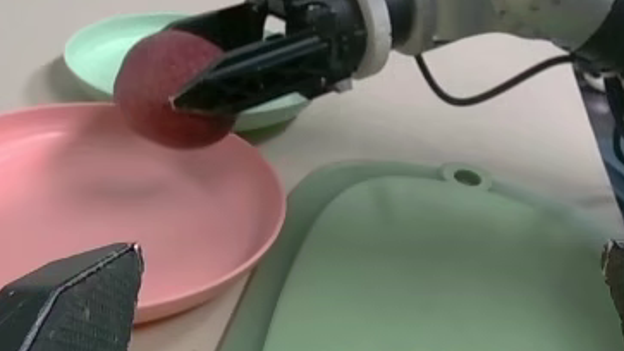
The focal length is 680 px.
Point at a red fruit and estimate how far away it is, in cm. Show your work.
Pixel: (165, 61)
Endpoints: (160, 31), (181, 149)
Size in pixels = sqrt((181 - 160)**2 + (149 - 31)**2) = 120 px
Physical size ~ 6.0 cm
Distance = focal length * physical size / size in pixels = 680 * 6.0 / 120 = 34.0 cm
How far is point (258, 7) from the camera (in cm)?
36.3
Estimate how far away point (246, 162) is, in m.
0.397
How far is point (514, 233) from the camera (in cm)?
39.9
